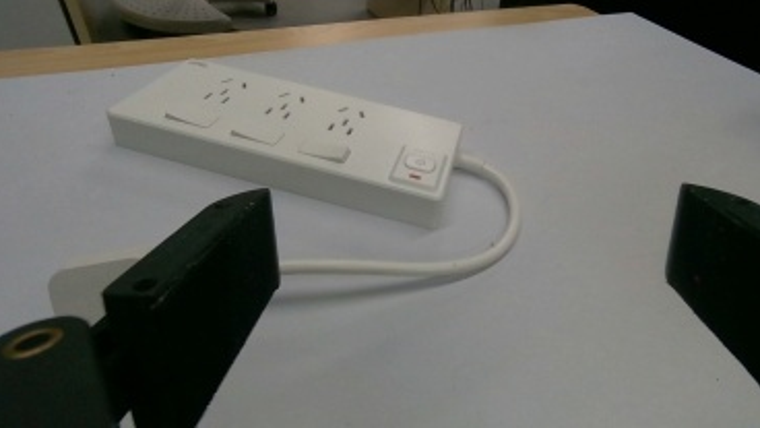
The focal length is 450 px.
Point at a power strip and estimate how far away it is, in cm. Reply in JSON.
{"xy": [356, 154], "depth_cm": 27.5}
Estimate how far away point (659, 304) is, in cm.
24.9
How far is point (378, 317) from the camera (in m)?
0.218
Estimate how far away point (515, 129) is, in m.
0.373
